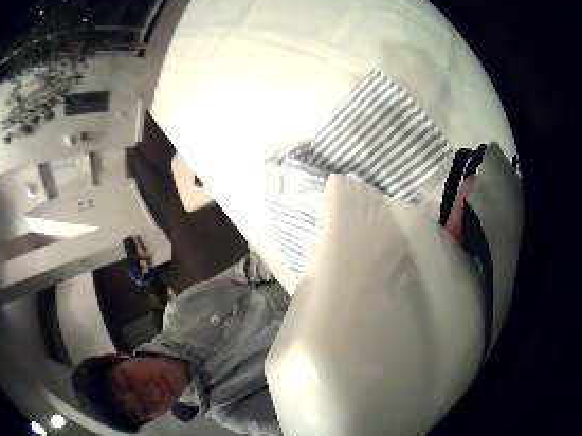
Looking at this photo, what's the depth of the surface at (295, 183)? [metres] 0.216
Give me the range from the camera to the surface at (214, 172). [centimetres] 38.6
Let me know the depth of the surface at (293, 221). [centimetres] 25.4
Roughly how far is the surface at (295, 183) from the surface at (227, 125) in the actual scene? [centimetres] 23.4
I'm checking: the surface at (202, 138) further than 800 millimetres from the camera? No
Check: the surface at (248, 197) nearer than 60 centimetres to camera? Yes
